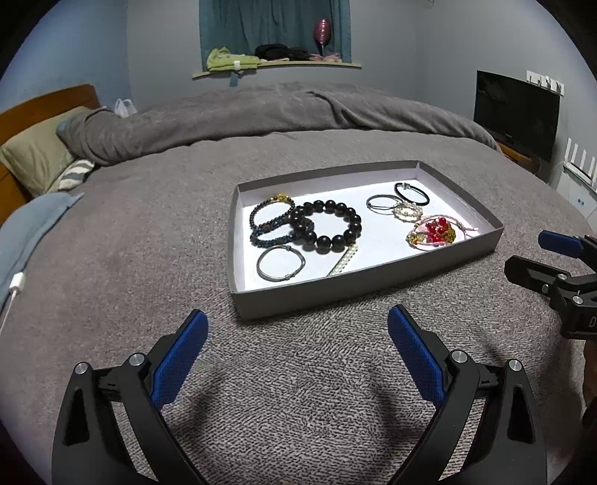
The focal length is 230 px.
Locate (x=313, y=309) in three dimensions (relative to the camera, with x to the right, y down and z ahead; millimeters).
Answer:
(12, 49, 176)

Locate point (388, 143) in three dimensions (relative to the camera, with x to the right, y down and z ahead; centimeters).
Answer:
(23.1, -26.5, 51.8)

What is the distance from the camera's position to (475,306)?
0.15 m

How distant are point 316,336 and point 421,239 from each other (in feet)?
0.51

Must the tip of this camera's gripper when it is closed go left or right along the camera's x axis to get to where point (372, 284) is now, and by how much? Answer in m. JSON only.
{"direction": "right", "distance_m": 0.059}

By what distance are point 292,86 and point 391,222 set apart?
1.08 meters

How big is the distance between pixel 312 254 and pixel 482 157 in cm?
64.9

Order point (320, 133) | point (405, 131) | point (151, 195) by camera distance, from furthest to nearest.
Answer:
point (405, 131) → point (320, 133) → point (151, 195)

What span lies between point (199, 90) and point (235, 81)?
0.35m

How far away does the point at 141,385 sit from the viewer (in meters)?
0.05

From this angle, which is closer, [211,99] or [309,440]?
[309,440]

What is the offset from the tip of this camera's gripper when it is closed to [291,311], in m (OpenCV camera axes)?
(-0.005, 0.015, 0.043)

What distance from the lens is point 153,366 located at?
0.06 metres

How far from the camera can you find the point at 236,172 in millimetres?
411

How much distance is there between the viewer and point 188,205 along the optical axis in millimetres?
321

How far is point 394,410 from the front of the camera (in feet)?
0.35

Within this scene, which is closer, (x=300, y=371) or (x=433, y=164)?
(x=300, y=371)

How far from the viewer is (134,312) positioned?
0.17 metres

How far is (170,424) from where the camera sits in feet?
0.32

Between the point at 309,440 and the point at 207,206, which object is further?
the point at 207,206

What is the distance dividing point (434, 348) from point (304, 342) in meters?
0.10

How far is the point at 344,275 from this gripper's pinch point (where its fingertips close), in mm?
45

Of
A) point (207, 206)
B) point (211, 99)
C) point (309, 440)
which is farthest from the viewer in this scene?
point (211, 99)

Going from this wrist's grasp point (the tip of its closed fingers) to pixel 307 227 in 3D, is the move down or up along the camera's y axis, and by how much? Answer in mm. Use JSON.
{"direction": "up", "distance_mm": 57}

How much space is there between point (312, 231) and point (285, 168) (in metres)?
0.21

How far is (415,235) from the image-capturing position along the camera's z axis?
0.23 metres

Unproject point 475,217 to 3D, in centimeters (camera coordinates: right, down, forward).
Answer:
(22.8, -3.8, 23.1)
